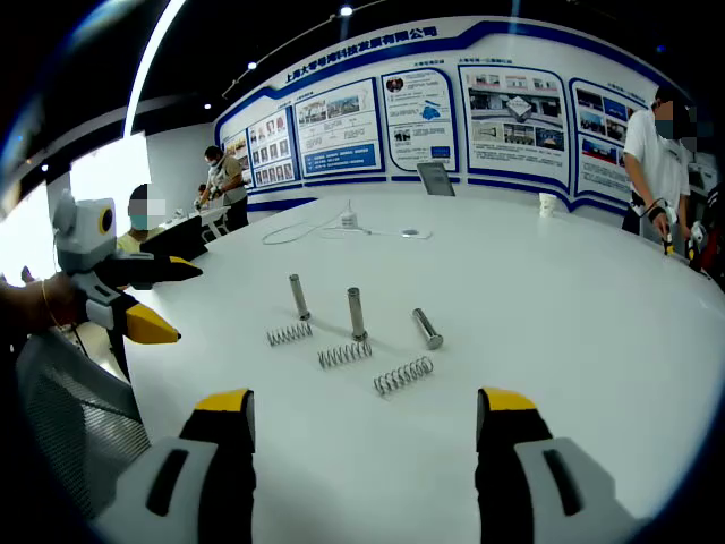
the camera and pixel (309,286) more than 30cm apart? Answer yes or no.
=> Yes
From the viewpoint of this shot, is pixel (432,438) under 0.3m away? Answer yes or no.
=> Yes
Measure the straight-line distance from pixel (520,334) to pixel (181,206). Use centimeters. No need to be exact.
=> In the real scene, pixel (520,334) and pixel (181,206) are separated by 491cm, point to point.
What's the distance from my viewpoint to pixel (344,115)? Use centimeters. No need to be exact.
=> Pixel (344,115) sits 213cm from the camera.
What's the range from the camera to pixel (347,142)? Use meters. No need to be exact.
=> Along the camera's viewing axis, pixel (347,142) is 2.30m out.
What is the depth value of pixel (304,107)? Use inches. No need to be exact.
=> Pixel (304,107) lies at roughly 90in from the camera.
